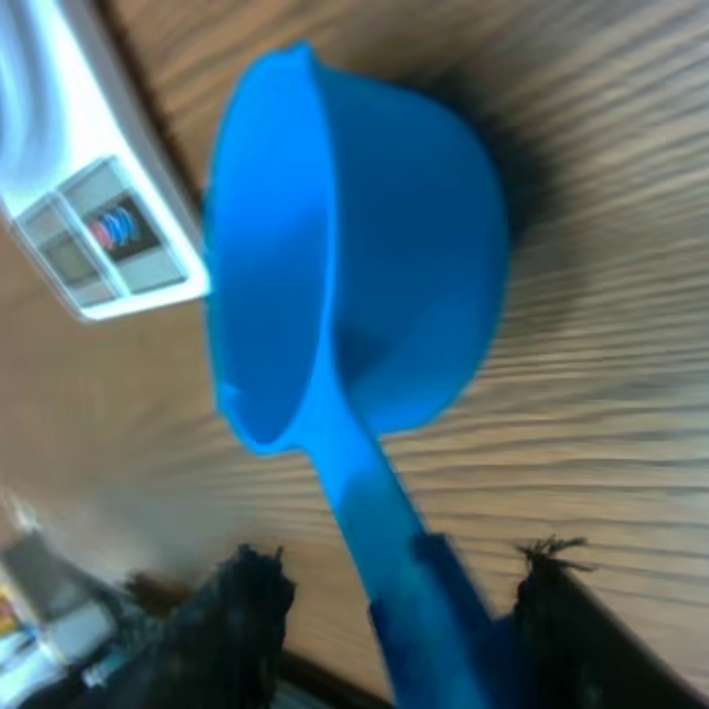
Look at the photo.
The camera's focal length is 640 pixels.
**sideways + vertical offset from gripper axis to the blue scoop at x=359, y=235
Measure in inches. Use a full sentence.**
Aligning the claw with the blue scoop at x=359, y=235 in the gripper's own frame takes 0.3 inches left and 1.7 inches up.

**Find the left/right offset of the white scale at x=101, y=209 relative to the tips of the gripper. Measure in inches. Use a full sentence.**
Seen from the wrist camera, the white scale at x=101, y=209 is offset from the fingertips by 5.1 inches left.

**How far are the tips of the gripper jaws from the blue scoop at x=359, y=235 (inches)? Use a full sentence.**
Distance from the claw tips to the blue scoop at x=359, y=235 is estimated at 2.2 inches.

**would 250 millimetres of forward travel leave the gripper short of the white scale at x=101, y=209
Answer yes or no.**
No

